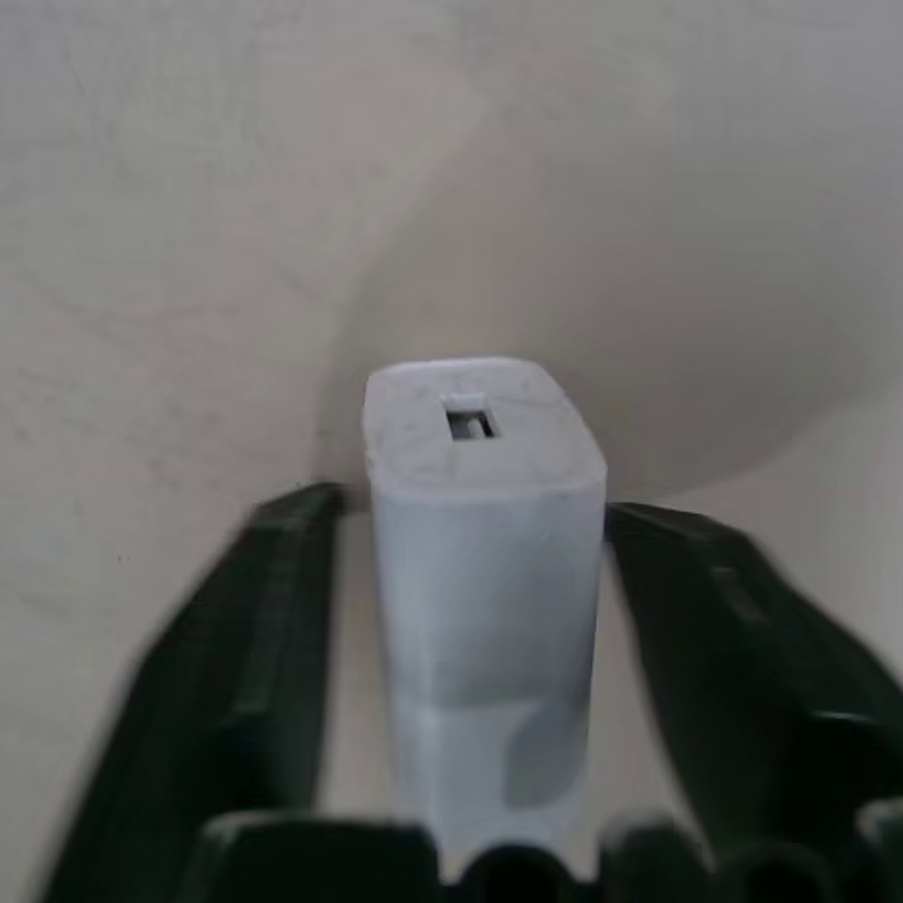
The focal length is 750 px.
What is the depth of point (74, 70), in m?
0.083
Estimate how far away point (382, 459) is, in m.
0.083
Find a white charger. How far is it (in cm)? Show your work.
Position in the image: (488, 469)
Edge pixels: (382, 612), (598, 592)
Apparent size = sqrt((598 - 382)^2 + (612 - 592)^2) = 217 px
Actual size ≈ 2.5 cm
Depth = focal length * actual size / apparent size = 750 * 2.5 / 217 = 8.6 cm
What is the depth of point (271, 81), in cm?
8.5
